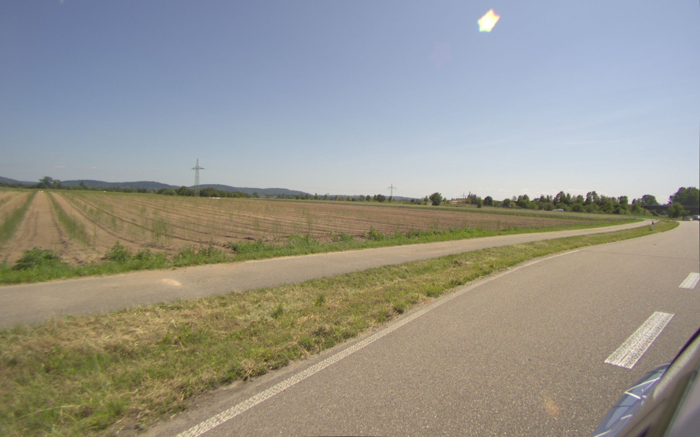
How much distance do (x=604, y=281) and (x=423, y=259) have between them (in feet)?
14.5

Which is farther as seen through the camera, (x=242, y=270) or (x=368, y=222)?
(x=368, y=222)

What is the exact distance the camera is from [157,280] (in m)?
7.24

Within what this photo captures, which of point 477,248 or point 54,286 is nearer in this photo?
point 54,286

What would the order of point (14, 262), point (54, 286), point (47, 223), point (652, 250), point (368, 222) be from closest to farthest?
1. point (54, 286)
2. point (14, 262)
3. point (652, 250)
4. point (47, 223)
5. point (368, 222)

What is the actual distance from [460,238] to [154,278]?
616 inches

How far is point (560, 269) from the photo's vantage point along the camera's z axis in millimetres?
9856

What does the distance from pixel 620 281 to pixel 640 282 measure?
0.36 metres

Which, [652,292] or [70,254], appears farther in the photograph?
[70,254]

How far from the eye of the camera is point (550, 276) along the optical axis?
347 inches

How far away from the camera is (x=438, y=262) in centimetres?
1073

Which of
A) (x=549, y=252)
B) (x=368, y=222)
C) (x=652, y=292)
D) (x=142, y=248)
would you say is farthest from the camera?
(x=368, y=222)

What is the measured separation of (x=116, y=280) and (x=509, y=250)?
1346cm

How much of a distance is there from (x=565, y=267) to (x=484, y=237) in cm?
1111

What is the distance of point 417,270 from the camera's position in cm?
946

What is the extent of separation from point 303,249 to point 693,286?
9823 millimetres

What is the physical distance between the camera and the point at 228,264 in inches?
367

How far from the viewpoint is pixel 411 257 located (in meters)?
11.5

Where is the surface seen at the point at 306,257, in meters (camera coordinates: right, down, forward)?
(-1.18, 1.26, 11.06)

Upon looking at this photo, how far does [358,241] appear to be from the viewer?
1475cm

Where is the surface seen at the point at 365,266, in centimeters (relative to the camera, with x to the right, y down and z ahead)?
(54, 132, 961)

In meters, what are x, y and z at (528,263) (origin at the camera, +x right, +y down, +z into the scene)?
(5.58, 1.43, 11.05)

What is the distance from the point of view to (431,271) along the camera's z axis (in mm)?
9556
